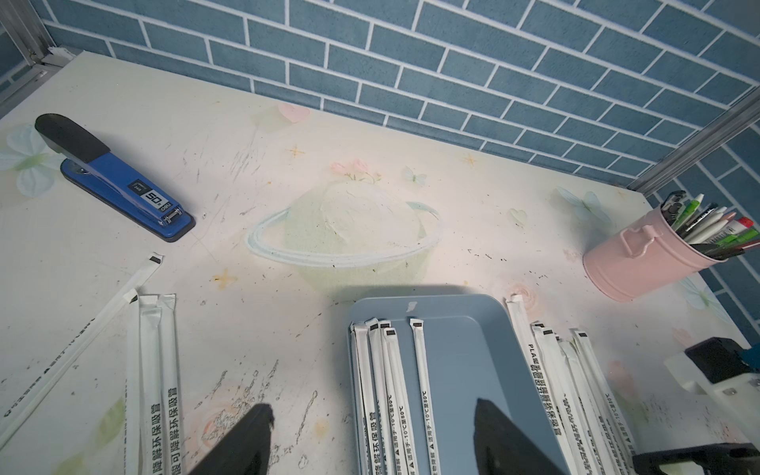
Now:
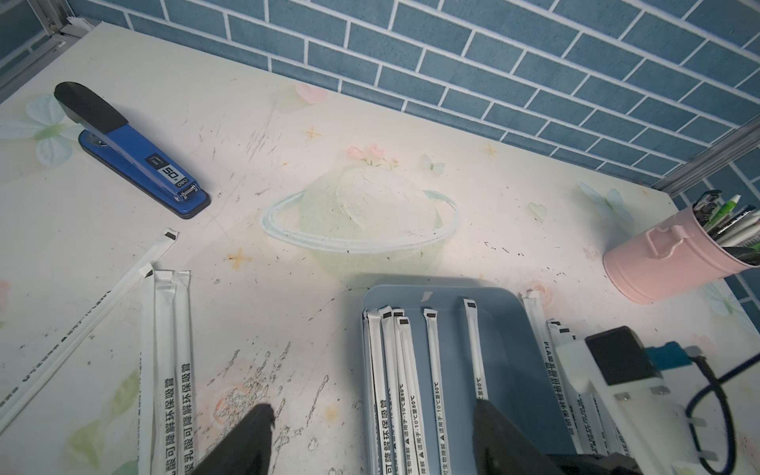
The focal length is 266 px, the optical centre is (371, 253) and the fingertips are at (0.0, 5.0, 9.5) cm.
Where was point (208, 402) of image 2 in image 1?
[196, 425]
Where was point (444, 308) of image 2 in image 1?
[430, 316]
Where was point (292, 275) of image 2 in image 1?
[278, 292]
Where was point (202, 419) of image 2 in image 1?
[190, 443]
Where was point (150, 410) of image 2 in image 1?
[136, 437]
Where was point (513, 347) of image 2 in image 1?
[498, 352]
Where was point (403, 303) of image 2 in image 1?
[389, 314]
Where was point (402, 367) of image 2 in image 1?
[390, 378]
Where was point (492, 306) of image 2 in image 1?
[477, 312]
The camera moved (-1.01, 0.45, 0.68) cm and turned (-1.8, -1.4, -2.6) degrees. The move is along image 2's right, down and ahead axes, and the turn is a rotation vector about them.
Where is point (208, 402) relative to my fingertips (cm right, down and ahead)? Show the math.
Match in image 1: (196, 425)
Lens distortion: small
Corrected for the turn = (196, 425) rotated by (1.8, 1.4, 2.6) degrees = (201, 403)
Parallax in x = 201 - 208 = -7 px, too small to triangulate
Estimated depth ~ 21.7 cm
Right of the camera ~ -13.2 cm
Down from the camera ~ 11.3 cm
Offset = (right, down, depth) - fingertips = (-13.2, 11.3, 21.7) - (0.0, 5.0, 9.5) = (-13.2, 6.3, 12.2) cm
Between the fingers? no
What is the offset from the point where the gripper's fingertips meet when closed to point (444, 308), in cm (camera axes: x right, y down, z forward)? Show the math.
Match in image 1: (430, 316)
Lens distortion: small
Corrected for the turn = (430, 316) rotated by (1.8, 1.4, 2.6) degrees = (434, 310)
Parallax in x = 434 - 444 = -10 px
Pixels from centre = 434 - 371 = 63 px
Depth = (focal length * move right - pixels from centre * move ahead) / parallax = (266 * (-1.01) - 63 * 0.68) / (-10) = (-268.66 - 42.84) / (-10) = -311.5 / (-10) = 31.1 cm
Right of the camera ~ 8.5 cm
Down from the camera ~ 6.0 cm
Offset = (right, down, depth) - fingertips = (8.5, 6.0, 31.1) - (0.0, 5.0, 9.5) = (8.5, 1.0, 21.6) cm
Between the fingers? no
